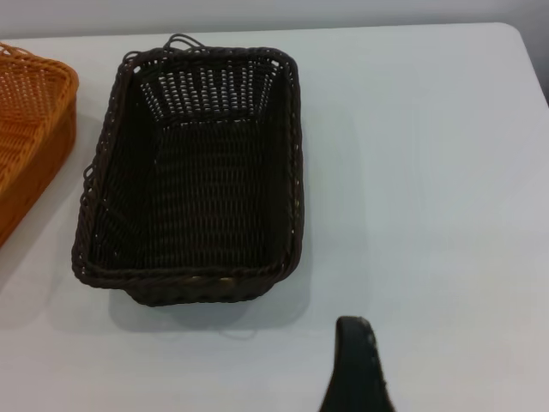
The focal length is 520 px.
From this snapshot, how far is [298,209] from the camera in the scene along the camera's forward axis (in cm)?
45.8

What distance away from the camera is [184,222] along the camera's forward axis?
55.9cm

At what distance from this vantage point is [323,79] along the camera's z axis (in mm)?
680

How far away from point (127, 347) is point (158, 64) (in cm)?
30.6

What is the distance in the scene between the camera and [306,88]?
26.48 inches

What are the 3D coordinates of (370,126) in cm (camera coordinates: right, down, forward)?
(12.1, -10.2, 63.3)

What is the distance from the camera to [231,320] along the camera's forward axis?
0.505 meters

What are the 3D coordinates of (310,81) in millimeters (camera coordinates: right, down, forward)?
(53, -168, 680)

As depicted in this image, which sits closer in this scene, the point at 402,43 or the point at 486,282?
the point at 486,282

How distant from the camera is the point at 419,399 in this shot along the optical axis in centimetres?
45.7

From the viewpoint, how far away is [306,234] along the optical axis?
21.79 inches

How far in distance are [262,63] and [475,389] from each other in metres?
0.392

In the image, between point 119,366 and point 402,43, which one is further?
point 402,43

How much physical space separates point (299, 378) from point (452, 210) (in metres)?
0.243

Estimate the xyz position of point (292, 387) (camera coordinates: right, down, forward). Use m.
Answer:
(0.021, 0.158, 0.468)

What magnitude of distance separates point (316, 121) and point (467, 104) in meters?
0.187

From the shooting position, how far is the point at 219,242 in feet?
1.783

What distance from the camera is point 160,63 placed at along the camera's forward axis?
0.586 m

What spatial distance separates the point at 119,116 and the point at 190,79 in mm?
104

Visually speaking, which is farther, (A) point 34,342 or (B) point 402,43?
(B) point 402,43

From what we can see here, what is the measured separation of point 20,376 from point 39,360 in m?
0.021
